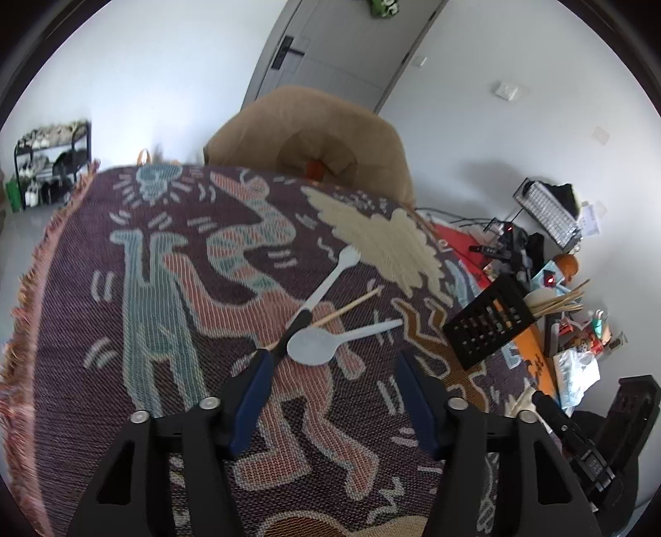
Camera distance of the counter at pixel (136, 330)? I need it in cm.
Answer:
roughly 16.2 centimeters
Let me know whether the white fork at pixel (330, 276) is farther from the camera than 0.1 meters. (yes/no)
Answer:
yes
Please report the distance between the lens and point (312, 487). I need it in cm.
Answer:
roughly 14.5 centimeters
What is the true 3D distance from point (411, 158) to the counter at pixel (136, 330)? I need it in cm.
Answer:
roughly 142.7 centimeters
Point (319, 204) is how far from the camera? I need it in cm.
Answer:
roughly 40.7 centimeters
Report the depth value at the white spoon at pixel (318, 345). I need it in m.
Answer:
roughly 0.220 meters
